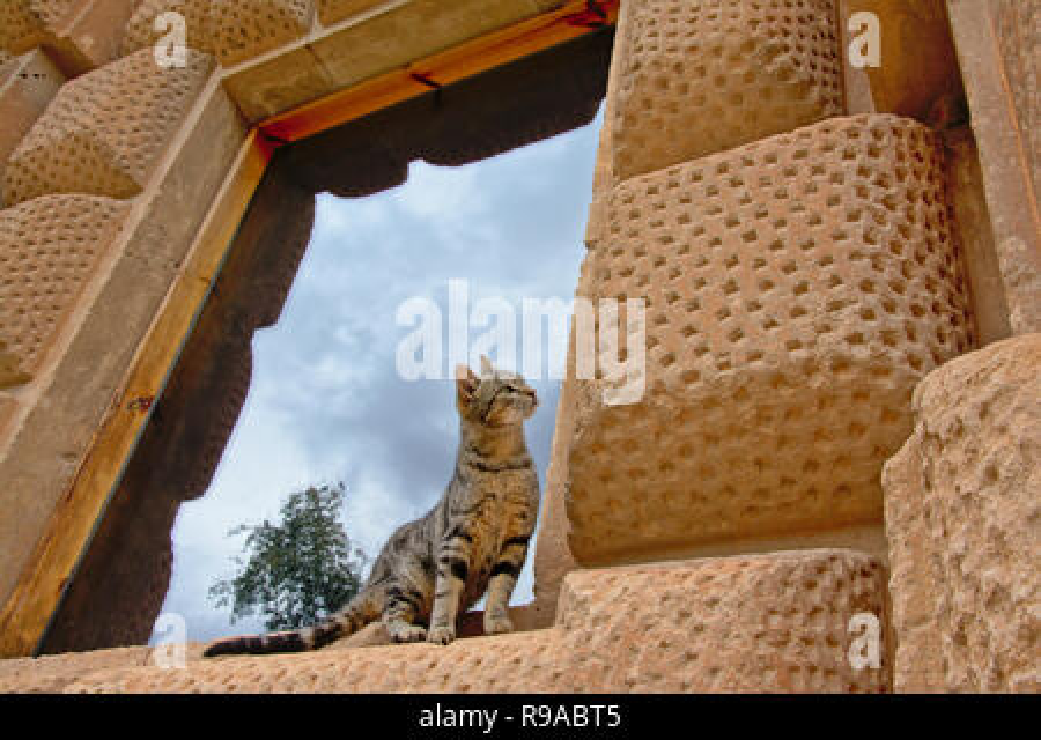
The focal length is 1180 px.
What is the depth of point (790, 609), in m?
1.413
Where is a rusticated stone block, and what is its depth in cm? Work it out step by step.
Pixel: (766, 338)
Edge pixels: (614, 560), (910, 121)
Apparent size = √((910 - 614)² + (560 - 121)²) = 529 px
Real size ≈ 72.0 cm
Distance from the camera = focal length × real size / apparent size = 1180 × 72.0 / 529 = 160.6 cm
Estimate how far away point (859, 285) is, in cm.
155.9
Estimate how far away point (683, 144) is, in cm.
188.9
